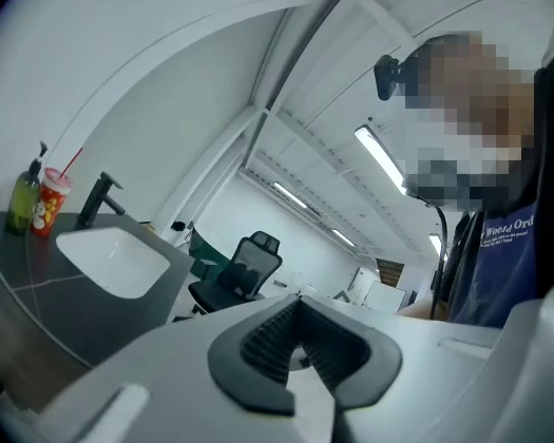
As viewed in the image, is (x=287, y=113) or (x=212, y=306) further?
(x=287, y=113)

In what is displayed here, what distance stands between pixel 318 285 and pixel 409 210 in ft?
11.686

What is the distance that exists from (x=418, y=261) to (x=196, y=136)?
230.34 inches

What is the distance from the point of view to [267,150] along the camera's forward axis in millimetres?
3546

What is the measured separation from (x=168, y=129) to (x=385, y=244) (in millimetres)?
5568

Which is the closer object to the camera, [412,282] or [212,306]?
[212,306]

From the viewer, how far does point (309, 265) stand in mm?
4912

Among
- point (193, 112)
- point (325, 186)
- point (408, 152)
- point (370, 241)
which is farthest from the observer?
point (370, 241)

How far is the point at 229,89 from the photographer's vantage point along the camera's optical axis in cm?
120.0

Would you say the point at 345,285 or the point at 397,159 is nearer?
the point at 397,159

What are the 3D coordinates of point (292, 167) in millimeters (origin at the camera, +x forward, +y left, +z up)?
(3594, -356, 1280)

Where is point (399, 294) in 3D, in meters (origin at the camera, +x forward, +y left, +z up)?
(3.595, -3.498, -2.183)

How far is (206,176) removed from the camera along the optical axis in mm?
2761

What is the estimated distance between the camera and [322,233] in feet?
16.406

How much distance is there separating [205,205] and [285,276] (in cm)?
310.9

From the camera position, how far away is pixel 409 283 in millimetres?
3765

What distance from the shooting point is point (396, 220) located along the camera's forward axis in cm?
296.4

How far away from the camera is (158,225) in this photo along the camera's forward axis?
1.665 m

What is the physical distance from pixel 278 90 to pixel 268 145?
1.563 meters

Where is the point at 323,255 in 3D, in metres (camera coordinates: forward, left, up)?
(4.985, -1.503, -1.134)

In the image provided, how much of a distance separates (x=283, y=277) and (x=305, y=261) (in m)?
0.878

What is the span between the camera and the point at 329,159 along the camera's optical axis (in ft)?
8.065

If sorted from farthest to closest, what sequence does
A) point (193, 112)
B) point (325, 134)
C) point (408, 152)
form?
point (325, 134) > point (408, 152) > point (193, 112)
